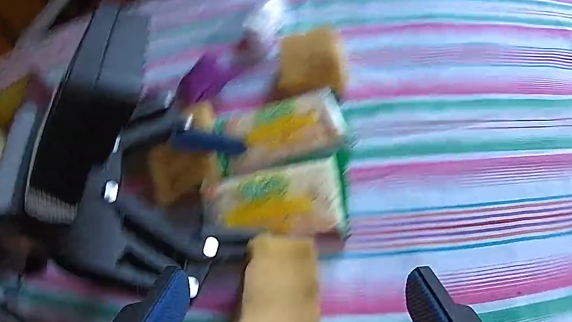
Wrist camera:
Q1. width of the yellow sponge at (311, 60)? Reply in plain English.
A1. 0.059 m

Q2. Camera-to-yellow sponge at (311, 60) range? Reply in plain English.
A2. I'd estimate 0.286 m.

